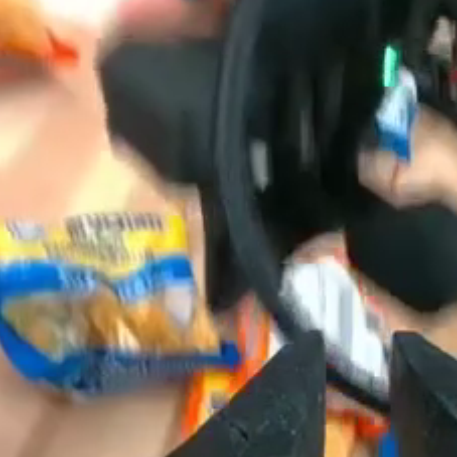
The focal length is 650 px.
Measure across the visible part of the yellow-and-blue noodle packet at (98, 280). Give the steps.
Actual span: about 10.8 cm
Opposite edges: (97, 214), (102, 393)
Span in the image = sqrt((102 - 97)^2 + (393 - 214)^2) = 179 px
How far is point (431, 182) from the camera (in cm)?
62.0
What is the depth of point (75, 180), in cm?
42.8
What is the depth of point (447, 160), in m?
0.650
